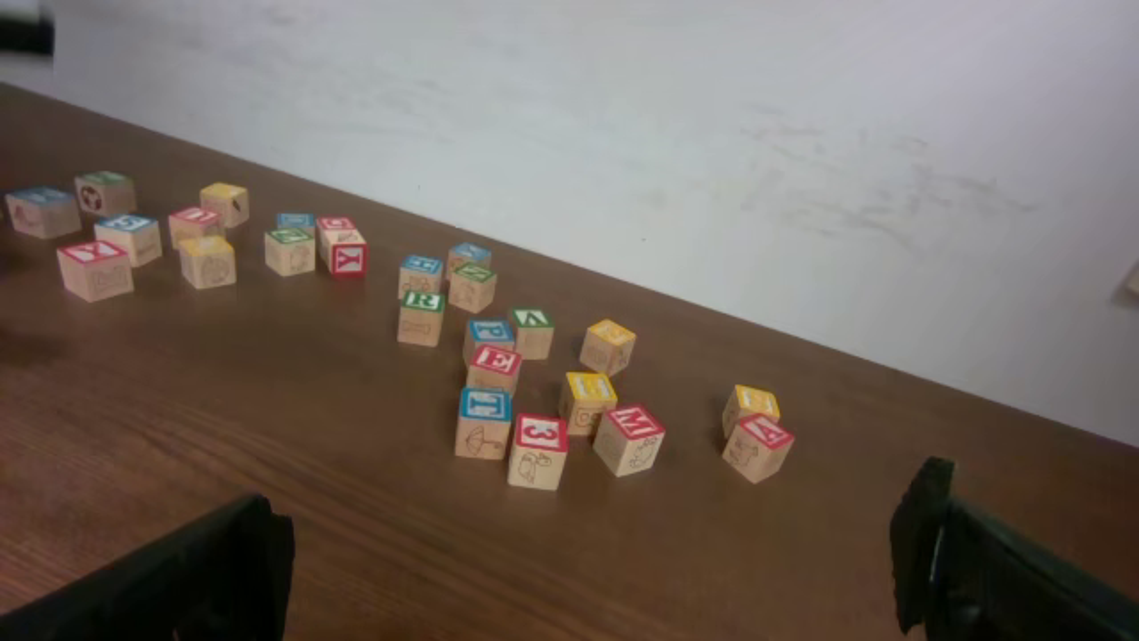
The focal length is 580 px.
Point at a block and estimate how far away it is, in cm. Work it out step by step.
Pixel: (540, 447)
Edges: (533, 487), (544, 417)
Apparent size = √((544 - 533)² + (487 - 417)²) = 71 px
Physical size ≈ 4.1 cm
Distance = focal length · physical size / apparent size = 580 · 4.1 / 71 = 33.5 cm
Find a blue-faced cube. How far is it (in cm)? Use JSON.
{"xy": [129, 230], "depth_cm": 44.4}
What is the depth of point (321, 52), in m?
0.633
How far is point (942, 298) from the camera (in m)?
0.558
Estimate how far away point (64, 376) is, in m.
0.338
